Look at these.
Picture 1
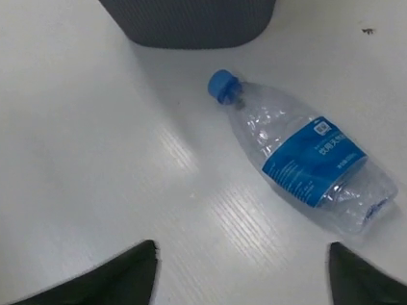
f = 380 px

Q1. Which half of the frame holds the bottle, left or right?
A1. Right.

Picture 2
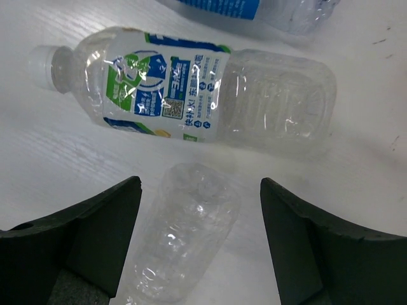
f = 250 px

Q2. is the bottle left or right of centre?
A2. Left.

